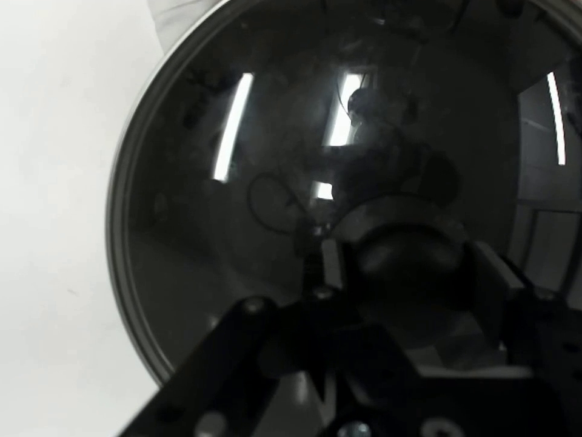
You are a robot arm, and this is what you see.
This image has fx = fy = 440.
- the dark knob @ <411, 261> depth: 15 cm
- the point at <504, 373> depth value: 10 cm
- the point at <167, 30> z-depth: 30 cm
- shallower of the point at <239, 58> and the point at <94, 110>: The point at <239, 58>
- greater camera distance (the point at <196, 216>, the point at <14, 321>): The point at <14, 321>
